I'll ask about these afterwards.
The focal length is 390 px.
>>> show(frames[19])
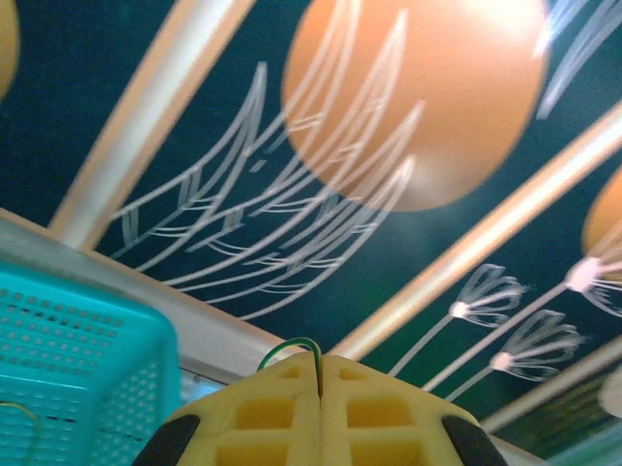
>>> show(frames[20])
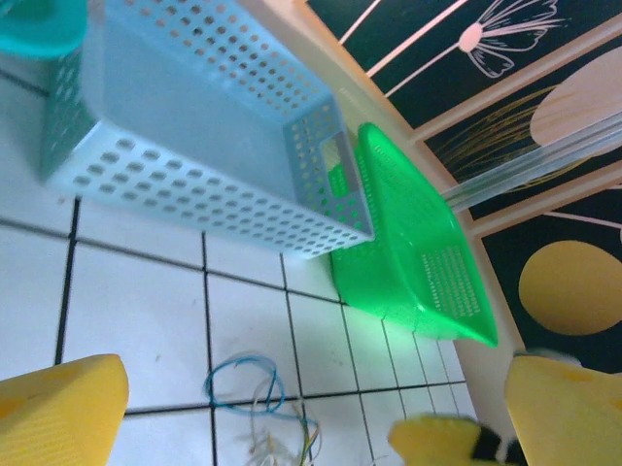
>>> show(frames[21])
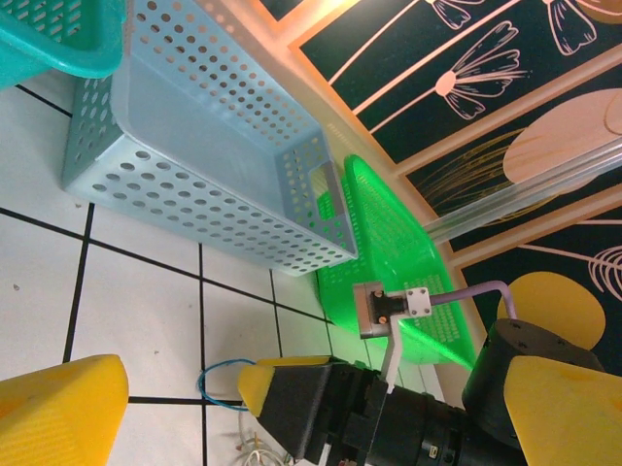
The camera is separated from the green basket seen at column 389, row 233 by 27.6 in.
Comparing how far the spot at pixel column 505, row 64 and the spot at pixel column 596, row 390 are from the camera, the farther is the spot at pixel column 505, row 64.
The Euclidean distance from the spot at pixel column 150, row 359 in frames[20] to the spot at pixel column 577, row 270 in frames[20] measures 30.2 in.
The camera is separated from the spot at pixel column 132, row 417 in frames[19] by 13.3 in.
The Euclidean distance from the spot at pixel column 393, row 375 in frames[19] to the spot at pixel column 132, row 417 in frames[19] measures 13.8 in.
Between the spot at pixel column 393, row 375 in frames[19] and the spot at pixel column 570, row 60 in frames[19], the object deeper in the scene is the spot at pixel column 393, row 375 in frames[19].
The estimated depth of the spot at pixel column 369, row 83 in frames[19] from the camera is 12.6 in.
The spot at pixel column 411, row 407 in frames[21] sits 9.9 in from the camera.
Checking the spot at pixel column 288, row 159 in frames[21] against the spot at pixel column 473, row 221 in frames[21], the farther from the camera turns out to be the spot at pixel column 473, row 221 in frames[21].
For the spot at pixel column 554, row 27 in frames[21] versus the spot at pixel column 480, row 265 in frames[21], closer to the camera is the spot at pixel column 554, row 27 in frames[21].
